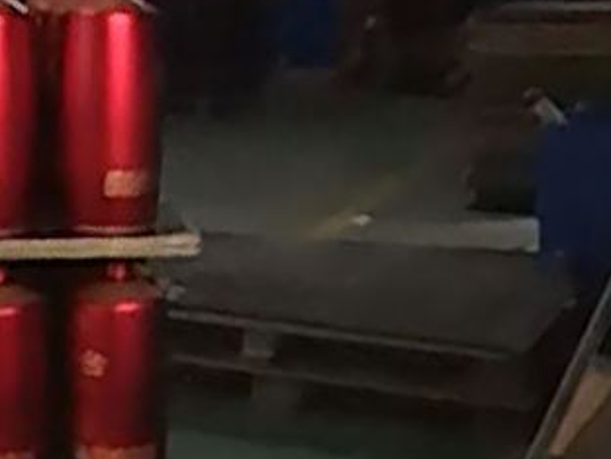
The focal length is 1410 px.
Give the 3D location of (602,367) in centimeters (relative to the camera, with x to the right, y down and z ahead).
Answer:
(30.4, 14.3, 149.3)

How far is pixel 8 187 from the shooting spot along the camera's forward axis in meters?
1.089

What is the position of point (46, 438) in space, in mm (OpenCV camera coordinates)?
(-221, 178, 1180)

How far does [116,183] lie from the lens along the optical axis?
1118 mm

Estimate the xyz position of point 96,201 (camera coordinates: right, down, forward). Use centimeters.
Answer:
(-16.4, -2.3, 109.9)

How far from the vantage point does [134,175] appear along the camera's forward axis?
1137 mm

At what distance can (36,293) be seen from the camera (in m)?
1.130

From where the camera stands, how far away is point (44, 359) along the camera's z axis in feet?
3.806

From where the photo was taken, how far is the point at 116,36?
1110 mm

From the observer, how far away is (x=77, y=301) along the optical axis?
113.7cm

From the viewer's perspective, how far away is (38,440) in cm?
118.2

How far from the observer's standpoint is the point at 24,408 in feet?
3.852

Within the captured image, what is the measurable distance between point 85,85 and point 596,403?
68.7cm

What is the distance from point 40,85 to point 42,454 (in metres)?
0.317
